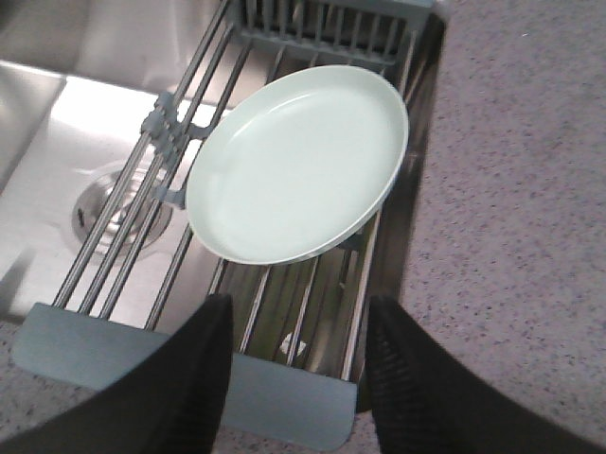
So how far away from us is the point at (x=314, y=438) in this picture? 23.8 centimetres.
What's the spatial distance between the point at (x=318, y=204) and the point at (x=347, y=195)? 2.4 centimetres.
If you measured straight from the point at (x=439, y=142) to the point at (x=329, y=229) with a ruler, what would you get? 10.4 centimetres.
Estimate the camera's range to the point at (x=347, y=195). 34.2 centimetres.
